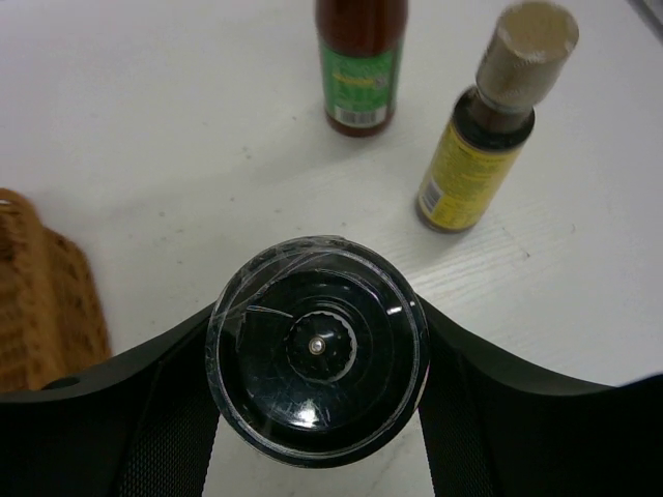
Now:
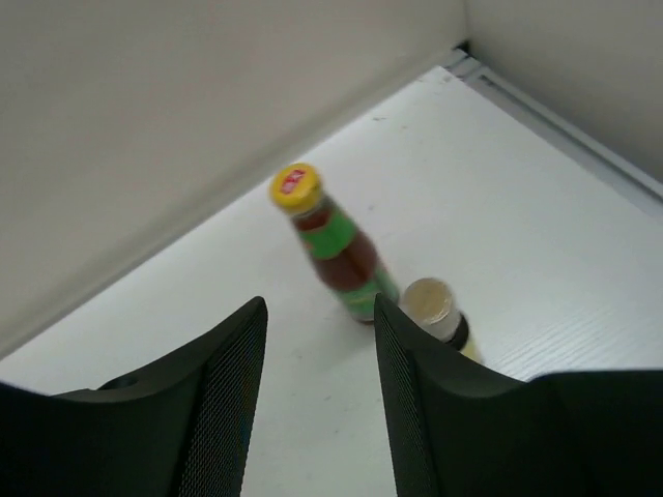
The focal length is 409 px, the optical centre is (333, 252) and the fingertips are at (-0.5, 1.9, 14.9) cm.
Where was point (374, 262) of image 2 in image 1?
[402, 24]
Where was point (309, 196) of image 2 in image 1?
out of view
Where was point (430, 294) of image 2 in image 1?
[543, 26]
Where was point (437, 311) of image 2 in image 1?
[549, 48]
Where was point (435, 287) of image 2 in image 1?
[556, 18]
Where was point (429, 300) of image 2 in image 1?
[538, 34]
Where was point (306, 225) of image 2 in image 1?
out of view
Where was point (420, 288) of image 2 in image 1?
[529, 14]
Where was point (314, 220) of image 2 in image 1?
out of view
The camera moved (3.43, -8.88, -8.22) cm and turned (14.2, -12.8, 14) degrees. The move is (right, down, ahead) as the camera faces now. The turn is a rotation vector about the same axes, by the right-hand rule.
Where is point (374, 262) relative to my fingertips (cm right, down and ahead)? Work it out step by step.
In image 1: (402, 24)
Lens distortion: small
Without the rotation = (402, 24) rotated by (-14.2, 12.8, -14) degrees = (444, 115)
Parallax in y = 115 - 262 = -147 px
Pixels from centre = 115 - 252 = -137 px
Depth = (focal length * move down - pixels from centre * move ahead) / parallax = (409 * (-8.88) - (-137) * (-8.22)) / (-147) = (-3631.92 - 1126.14) / (-147) = -4758.06 / (-147) = 32.4 cm
Right of the camera = (x - centre x) * depth / focal length = (374 - 333) * 32.4 / 409 = 3.2 cm
Down from the camera = (y - centre y) * depth / focal length = (262 - 252) * 32.4 / 409 = 0.8 cm
From the fingertips = (right, down, depth) - fingertips = (3.2, 0.8, 32.4) - (-0.5, 1.9, 14.9) = (3.7, -1.1, 17.5) cm
Between the fingers? no
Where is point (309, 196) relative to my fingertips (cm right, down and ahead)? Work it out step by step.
In image 1: out of view, so can't triangulate
Depth: about 24.7 cm
Right of the camera = (x - centre x) * depth / focal length = (309 - 333) * 24.7 / 409 = -1.4 cm
Down from the camera = (y - centre y) * depth / focal length = (196 - 252) * 24.7 / 409 = -3.4 cm
From the fingertips = (right, down, depth) - fingertips = (-1.4, -3.4, 24.7) - (-0.5, 1.9, 14.9) = (-0.9, -5.3, 9.8) cm
Between the fingers? no
